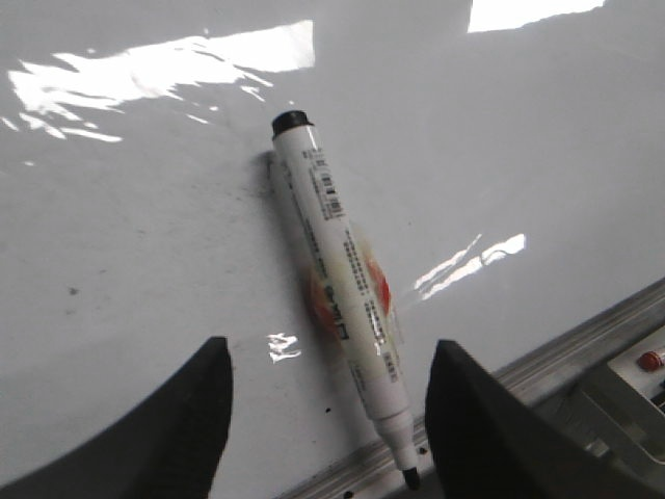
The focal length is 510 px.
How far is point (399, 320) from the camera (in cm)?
20.3
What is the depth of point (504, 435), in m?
0.077
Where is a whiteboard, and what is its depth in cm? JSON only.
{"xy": [495, 155], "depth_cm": 24.2}
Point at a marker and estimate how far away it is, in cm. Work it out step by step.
Position in the image: (361, 321)
Edges: (279, 117), (416, 465)
Span in pixels = sqrt((416 - 279)^2 + (465 - 117)^2) = 374 px
Physical span: about 12.9 cm
Distance from the camera = focal length * physical span / span in pixels = 510 * 12.9 / 374 = 17.6 cm
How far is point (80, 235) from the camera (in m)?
0.161
